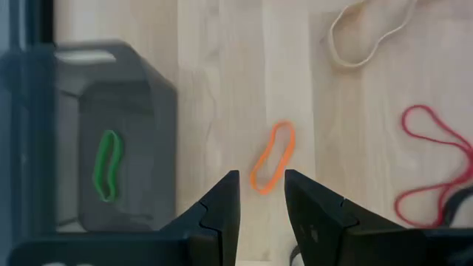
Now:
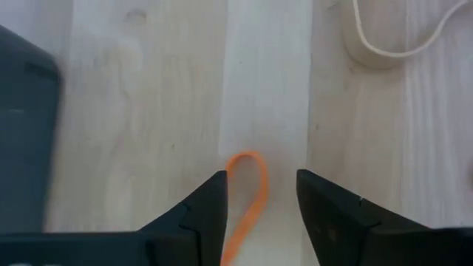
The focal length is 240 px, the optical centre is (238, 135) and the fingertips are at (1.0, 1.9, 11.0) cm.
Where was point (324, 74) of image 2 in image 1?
[318, 79]
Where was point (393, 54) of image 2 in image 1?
[353, 64]
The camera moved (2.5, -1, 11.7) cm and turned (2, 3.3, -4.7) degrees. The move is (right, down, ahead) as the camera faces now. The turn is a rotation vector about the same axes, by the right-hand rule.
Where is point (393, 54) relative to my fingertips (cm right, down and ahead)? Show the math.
In image 1: (353, 64)
Lens distortion: small
With the camera's turn undone = (353, 64) rotated by (-2, -3.3, 4.7) degrees = (340, 83)
Shift in x = 340 - 393 = -53 px
Pixels from centre = 340 - 238 = 102 px
Depth = (focal length * move right - pixels from centre * move ahead) / shift = (240 * 2.5 - 102 * 11.7) / (-53) = (600 - 1193.4) / (-53) = -593.4 / (-53) = 11.2 cm
Right of the camera = (x - centre x) * depth / focal length = (393 - 238) * 11.2 / 240 = 7.2 cm
Down from the camera = (y - centre y) * depth / focal length = (54 - 135) * 11.2 / 240 = -3.8 cm
From the fingertips = (right, down, depth) - fingertips = (7.2, -3.8, 11.2) - (1.0, 1.9, 11.0) = (6.2, -5.7, 0.2) cm
Between the fingers? no
